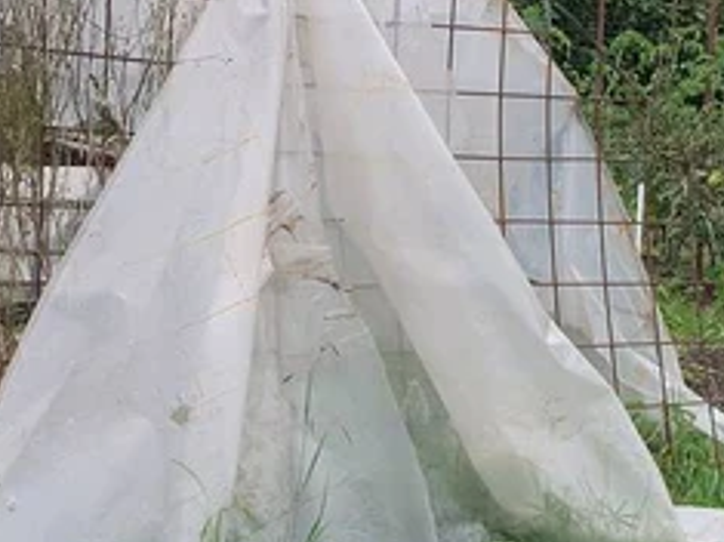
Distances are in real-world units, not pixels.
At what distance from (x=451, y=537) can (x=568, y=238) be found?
5.95 feet

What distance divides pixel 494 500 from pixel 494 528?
0.06 metres

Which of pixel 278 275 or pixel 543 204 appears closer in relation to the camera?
pixel 278 275

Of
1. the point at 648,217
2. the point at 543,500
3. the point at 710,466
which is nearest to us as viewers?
the point at 543,500

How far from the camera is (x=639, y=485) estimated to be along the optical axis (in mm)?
3301

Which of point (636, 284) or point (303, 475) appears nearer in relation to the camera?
point (303, 475)

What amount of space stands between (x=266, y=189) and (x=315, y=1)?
1.70ft

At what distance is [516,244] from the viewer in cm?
483

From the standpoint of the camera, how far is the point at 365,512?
319 cm

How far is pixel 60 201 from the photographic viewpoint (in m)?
3.61

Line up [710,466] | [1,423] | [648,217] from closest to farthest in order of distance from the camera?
[1,423] < [710,466] < [648,217]

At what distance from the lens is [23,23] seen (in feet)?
11.6

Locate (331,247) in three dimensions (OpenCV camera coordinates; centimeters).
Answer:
(-7, -5, 325)

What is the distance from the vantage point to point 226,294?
9.53 feet

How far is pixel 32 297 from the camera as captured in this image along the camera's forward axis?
3610 mm

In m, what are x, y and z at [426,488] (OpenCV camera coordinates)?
(0.13, 0.46, 3.26)

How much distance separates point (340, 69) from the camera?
3253 mm

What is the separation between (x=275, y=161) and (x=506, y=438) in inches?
30.1

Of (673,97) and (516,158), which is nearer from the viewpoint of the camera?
(516,158)

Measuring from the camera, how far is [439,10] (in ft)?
15.6

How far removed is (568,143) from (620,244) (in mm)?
363

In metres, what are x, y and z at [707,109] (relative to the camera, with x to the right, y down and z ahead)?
(1.76, -0.84, 7.96)

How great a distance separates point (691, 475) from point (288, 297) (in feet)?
5.61
